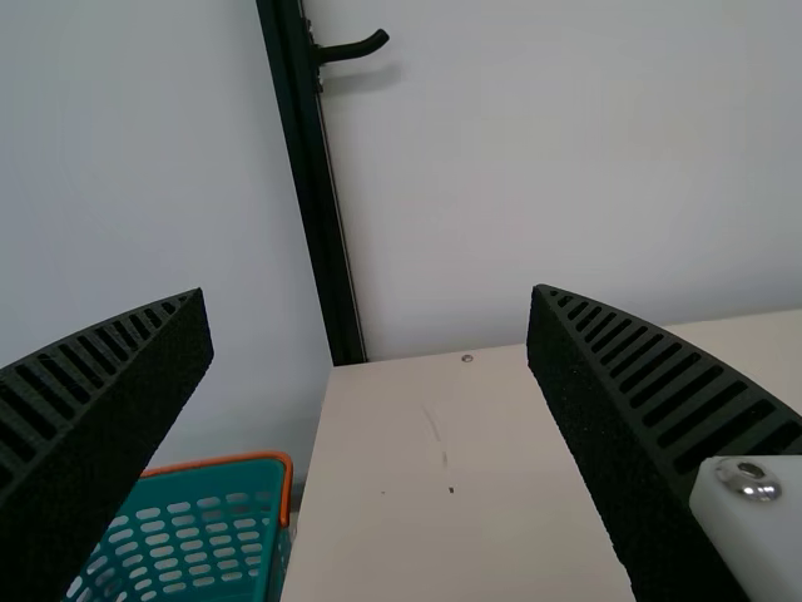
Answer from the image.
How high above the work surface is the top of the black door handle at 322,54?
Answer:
Approx. 363 millimetres.
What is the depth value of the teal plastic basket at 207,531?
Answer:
Approx. 569 millimetres.
